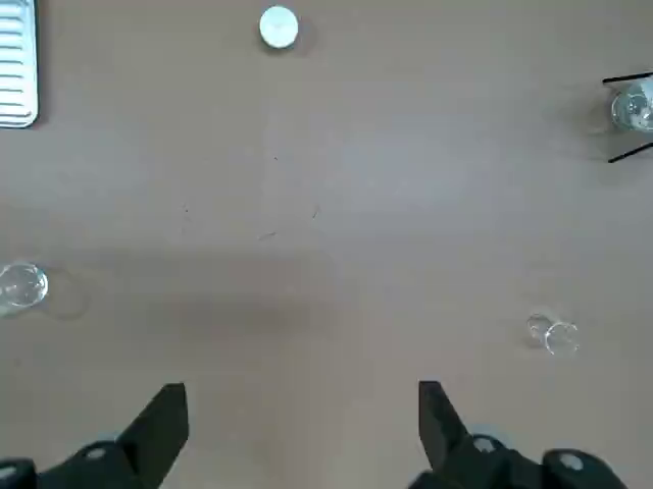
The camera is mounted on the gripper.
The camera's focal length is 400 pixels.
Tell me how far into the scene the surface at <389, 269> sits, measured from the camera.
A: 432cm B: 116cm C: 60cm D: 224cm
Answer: C
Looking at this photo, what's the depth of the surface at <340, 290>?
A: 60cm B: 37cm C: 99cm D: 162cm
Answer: A
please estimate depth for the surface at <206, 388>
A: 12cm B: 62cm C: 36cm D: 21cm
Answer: B
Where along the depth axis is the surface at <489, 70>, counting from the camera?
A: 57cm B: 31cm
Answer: A
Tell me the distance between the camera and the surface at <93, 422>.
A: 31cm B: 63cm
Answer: B
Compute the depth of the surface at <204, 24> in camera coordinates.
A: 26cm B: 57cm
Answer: B
